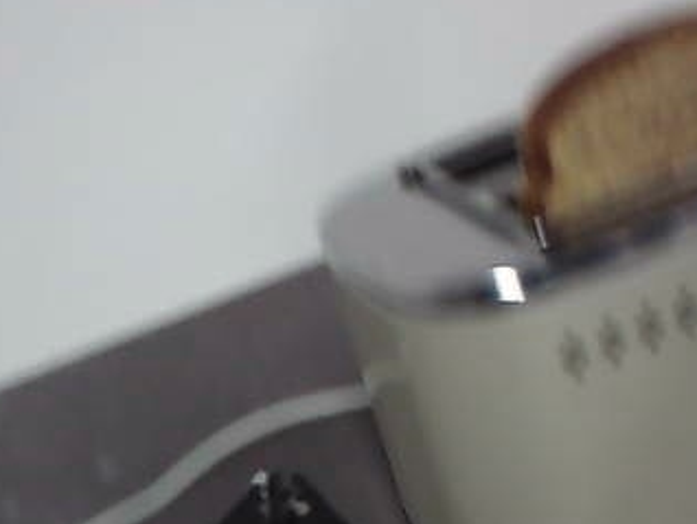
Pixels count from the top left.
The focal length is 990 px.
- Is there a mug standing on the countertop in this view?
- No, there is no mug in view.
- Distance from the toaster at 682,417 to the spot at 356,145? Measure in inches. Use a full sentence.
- The straight-line distance between the spot at 356,145 and the toaster at 682,417 is 20.4 inches.
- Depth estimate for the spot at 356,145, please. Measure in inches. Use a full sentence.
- Measured from the camera, the spot at 356,145 is 32.6 inches away.
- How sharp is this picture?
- Blurry and soft
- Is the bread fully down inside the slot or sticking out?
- Sticking out of the top
